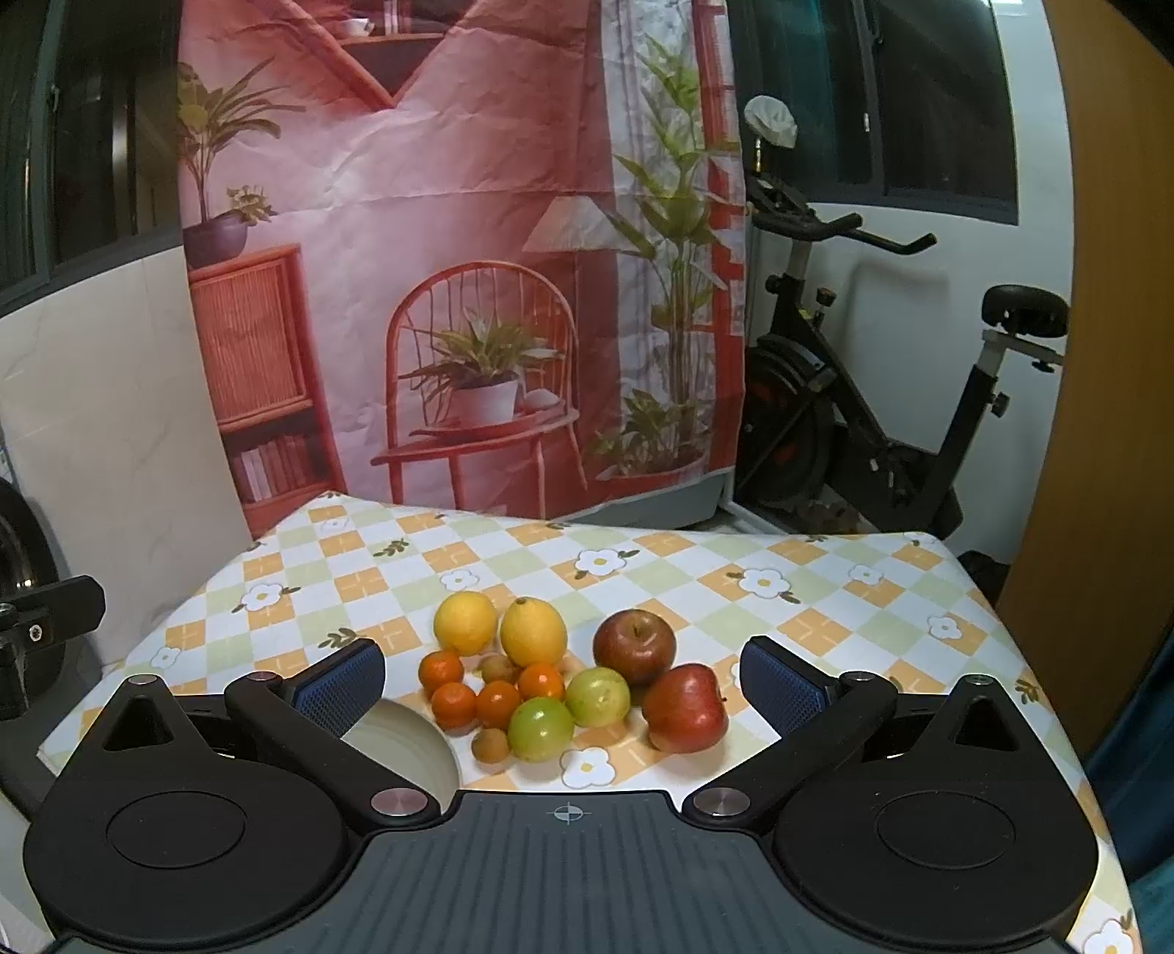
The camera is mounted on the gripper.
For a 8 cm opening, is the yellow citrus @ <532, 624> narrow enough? yes
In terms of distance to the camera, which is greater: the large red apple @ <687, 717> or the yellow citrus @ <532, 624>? Comparing the large red apple @ <687, 717> with the yellow citrus @ <532, 624>, the object at greater depth is the yellow citrus.
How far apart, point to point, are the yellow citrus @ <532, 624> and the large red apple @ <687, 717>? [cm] A string stretched from the yellow citrus @ <532, 624> to the large red apple @ <687, 717> would measure 14.6 cm.
